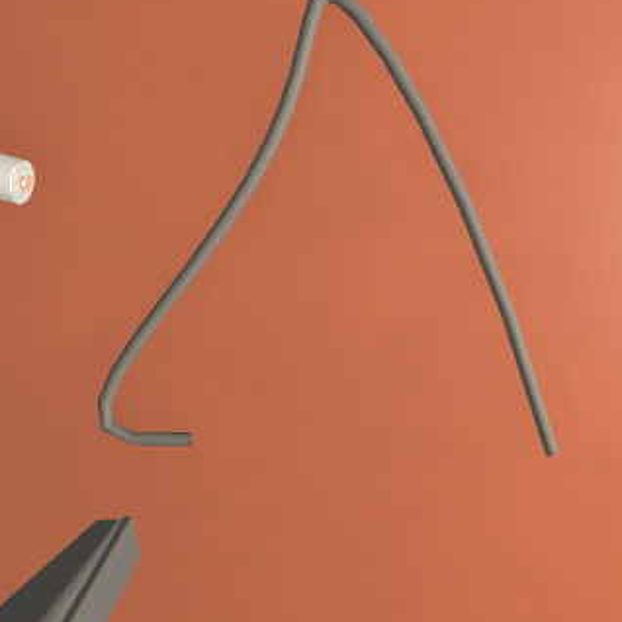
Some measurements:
* **proximity winner point (550,10) vs point (235,341):** point (550,10)
* **lens-to-point (380,419) distance:** 231 millimetres
* **which farther point (431,272) or point (47,542):** point (47,542)
* **camera-to-point (394,218) distance:** 213 millimetres
* **distance from camera to point (562,536):** 235 millimetres
* **est. distance point (380,419) to point (550,10):** 148 millimetres
